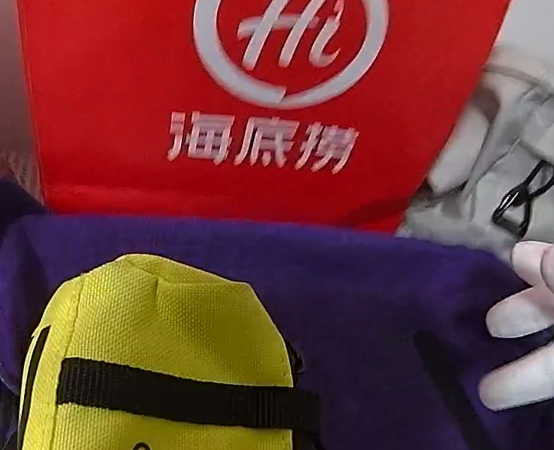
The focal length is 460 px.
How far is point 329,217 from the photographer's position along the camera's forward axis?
278 millimetres

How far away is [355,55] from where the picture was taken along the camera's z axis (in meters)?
0.203

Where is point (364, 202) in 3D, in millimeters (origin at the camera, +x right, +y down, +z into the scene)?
(53, -15, 277)

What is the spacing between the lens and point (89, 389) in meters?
0.087

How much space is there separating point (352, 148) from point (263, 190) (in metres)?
0.054

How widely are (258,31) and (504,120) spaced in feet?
0.599

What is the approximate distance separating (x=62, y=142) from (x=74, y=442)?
164 mm

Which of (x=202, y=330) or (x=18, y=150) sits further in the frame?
(x=18, y=150)

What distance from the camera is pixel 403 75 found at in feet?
0.711

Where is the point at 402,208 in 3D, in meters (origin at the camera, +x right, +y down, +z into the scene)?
(0.082, -0.013, 0.294)

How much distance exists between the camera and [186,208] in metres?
0.251

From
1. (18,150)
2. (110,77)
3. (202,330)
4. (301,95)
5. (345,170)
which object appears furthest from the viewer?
(18,150)

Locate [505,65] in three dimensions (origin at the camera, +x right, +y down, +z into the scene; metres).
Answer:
(0.153, -0.109, 0.265)

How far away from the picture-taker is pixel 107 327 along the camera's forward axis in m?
0.096

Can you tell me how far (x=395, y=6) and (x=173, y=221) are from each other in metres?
0.160

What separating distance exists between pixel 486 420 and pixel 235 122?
23.3 cm

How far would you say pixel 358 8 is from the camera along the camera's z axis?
0.186m

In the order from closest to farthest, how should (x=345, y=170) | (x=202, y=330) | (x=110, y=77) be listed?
(x=202, y=330) < (x=110, y=77) < (x=345, y=170)

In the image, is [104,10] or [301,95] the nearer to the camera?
[104,10]

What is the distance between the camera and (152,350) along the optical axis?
0.099 m

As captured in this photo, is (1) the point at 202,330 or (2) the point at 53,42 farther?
(2) the point at 53,42

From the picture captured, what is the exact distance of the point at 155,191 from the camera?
23.9cm

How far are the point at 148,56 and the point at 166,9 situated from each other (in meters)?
0.023
